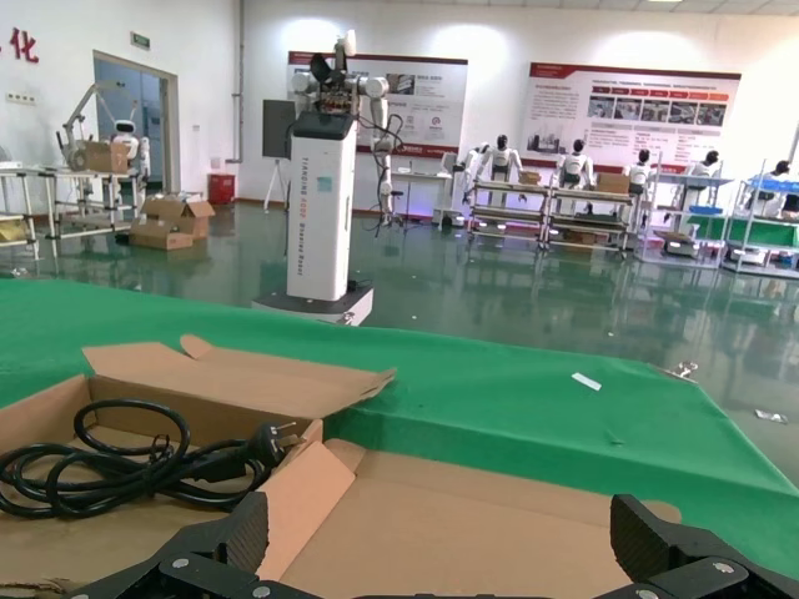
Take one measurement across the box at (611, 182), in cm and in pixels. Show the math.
True span ≈ 33.9 cm
Edges: (598, 181), (627, 184)
Span in the image = √((627 - 598)² + (184 - 181)²) = 29 px
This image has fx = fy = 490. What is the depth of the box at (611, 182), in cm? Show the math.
Distance = focal length · true span / span in the image = 490 · 33.9 / 29 = 572.8 cm
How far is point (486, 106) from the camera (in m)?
6.290
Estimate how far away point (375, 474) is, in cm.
44.2
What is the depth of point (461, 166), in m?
6.243
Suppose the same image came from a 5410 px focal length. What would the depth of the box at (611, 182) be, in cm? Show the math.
Distance = focal length · true span / span in the image = 5410 · 33.9 / 29 = 6324.1 cm
